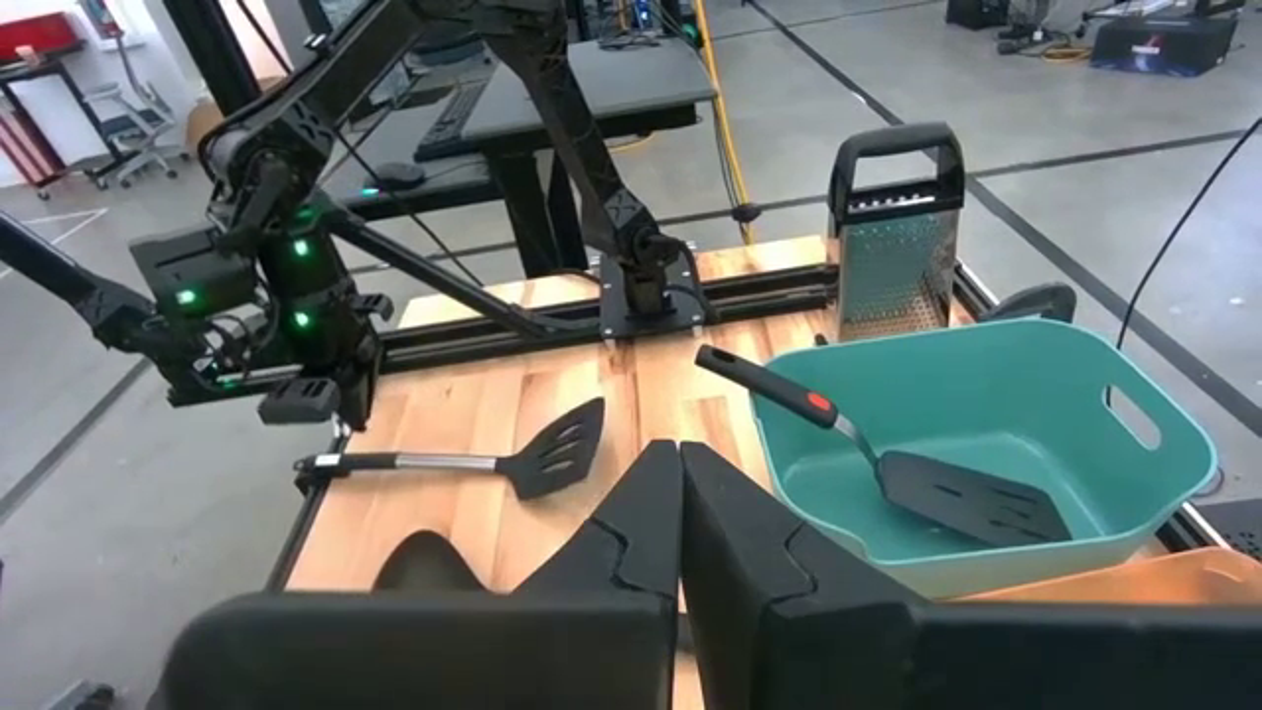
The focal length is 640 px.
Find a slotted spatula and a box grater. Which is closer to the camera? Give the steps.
Slotted spatula: at (979, 503), depth ≈ 49.9 cm
Box grater: at (892, 219), depth ≈ 58.6 cm
Depths: 49.9 < 58.6
Closer: slotted spatula
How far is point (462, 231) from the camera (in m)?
3.27
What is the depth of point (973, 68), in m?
4.09
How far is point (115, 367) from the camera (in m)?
2.77
